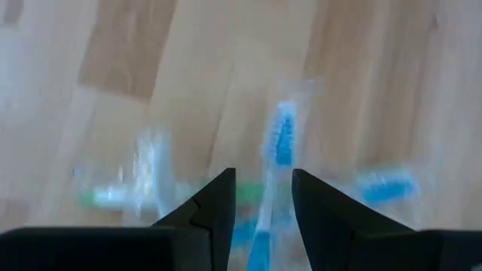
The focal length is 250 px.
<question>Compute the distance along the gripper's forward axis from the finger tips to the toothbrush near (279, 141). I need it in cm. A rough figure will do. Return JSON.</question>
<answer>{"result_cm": 4}</answer>
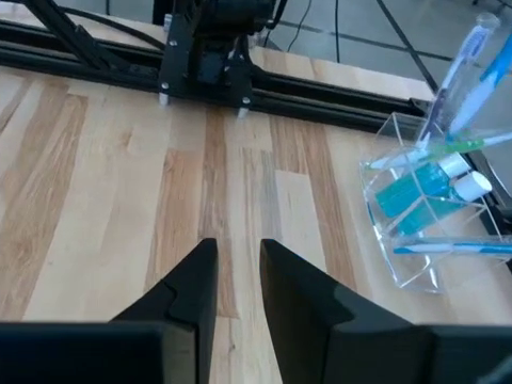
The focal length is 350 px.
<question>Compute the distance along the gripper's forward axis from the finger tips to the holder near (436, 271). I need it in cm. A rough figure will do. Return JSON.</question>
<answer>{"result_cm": 22}</answer>
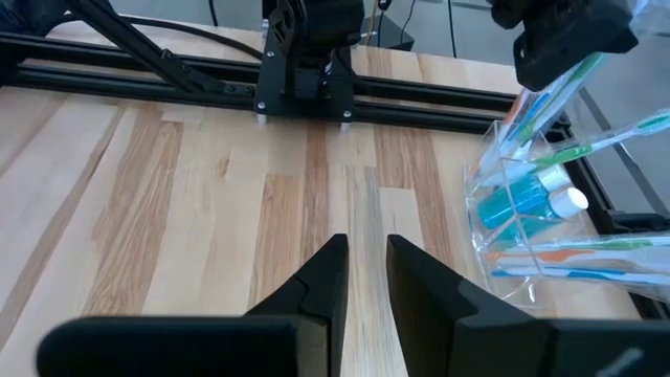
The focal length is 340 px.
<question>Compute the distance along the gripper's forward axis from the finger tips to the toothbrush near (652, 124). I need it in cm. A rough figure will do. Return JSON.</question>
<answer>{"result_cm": 19}</answer>
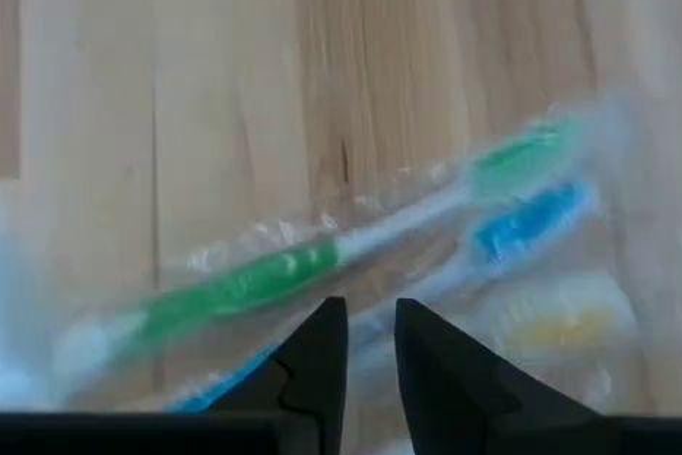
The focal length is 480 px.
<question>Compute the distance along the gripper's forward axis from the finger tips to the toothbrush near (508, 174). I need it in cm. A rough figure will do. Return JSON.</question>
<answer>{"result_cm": 2}</answer>
